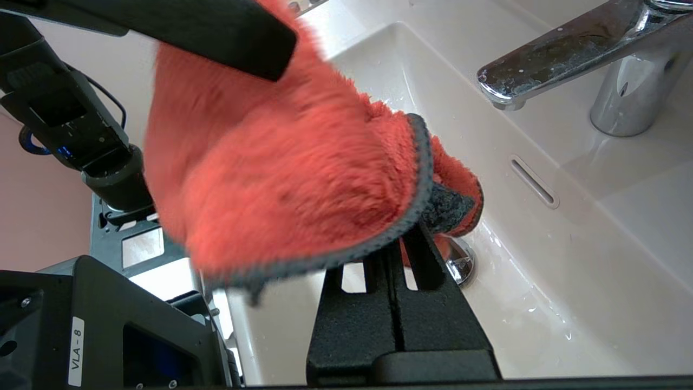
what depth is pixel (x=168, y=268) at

around 46.4 cm

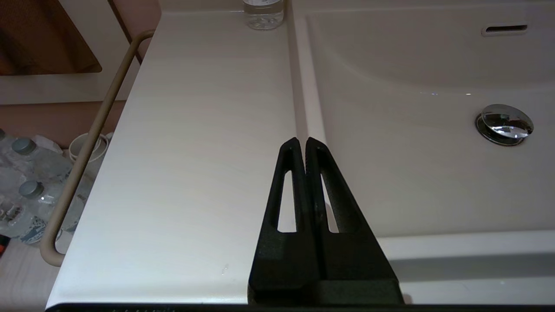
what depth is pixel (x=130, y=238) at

around 27.7 cm

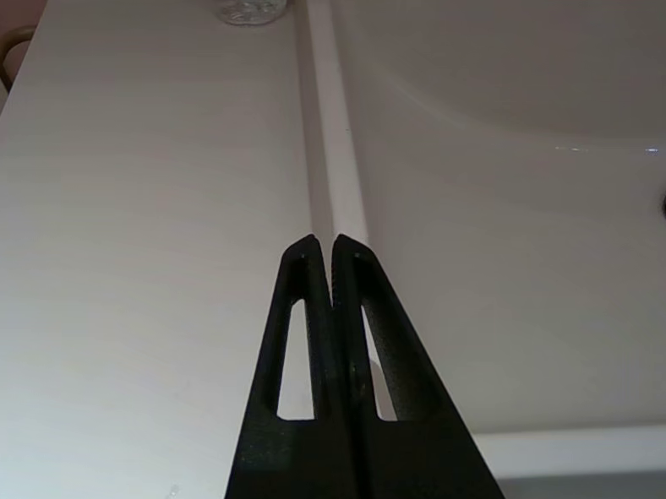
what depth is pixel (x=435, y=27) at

around 44.0 cm

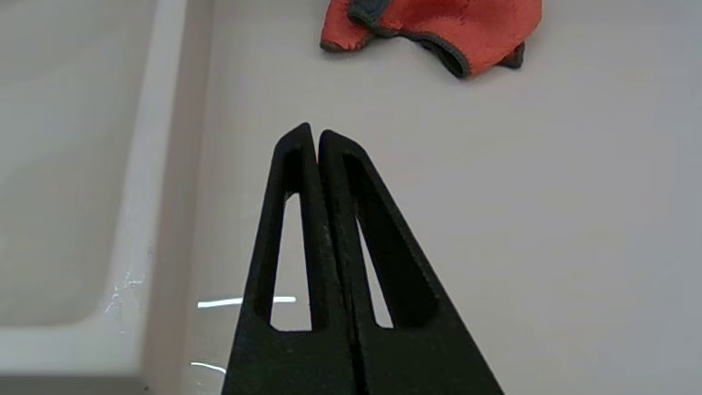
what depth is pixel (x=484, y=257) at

around 28.4 cm

